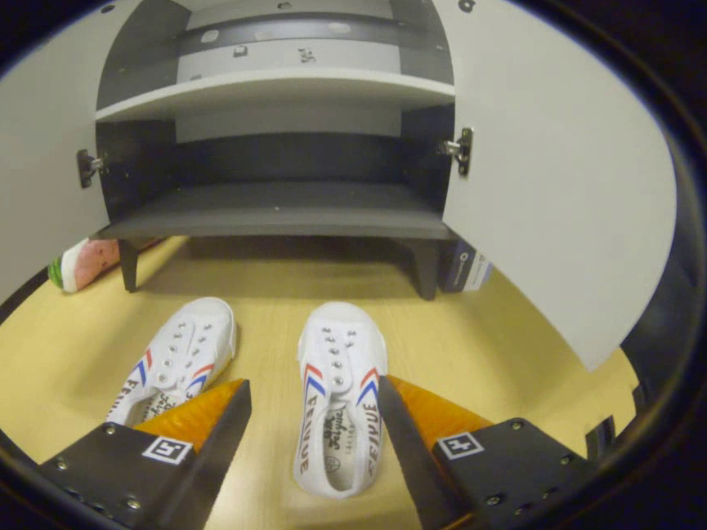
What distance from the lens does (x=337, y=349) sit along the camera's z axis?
21.7 cm

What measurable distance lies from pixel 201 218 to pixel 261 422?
0.873 feet

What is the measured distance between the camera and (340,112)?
0.436m

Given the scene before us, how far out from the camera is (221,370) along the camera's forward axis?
0.646 ft

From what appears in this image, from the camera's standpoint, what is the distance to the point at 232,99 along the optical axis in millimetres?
268

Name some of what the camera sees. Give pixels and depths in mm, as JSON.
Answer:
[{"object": "square black-and-white tag", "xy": [459, 446], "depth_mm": 65}]

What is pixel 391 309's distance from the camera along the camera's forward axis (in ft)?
1.132

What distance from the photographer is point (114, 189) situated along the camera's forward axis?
0.779 ft

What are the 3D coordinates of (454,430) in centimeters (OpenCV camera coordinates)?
(4.6, 7.7, 8.3)

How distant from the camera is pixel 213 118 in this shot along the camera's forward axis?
40.1 cm

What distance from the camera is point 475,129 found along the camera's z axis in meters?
0.216

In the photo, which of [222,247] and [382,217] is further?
[222,247]

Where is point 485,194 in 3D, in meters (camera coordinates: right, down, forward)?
(0.131, -0.076, 0.223)

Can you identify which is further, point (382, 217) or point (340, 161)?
point (340, 161)

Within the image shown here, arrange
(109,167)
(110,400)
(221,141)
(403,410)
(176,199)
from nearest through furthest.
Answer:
(403,410) → (110,400) → (109,167) → (176,199) → (221,141)

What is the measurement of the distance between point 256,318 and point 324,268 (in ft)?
0.519

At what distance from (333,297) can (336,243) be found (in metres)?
0.176

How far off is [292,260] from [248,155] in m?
0.267
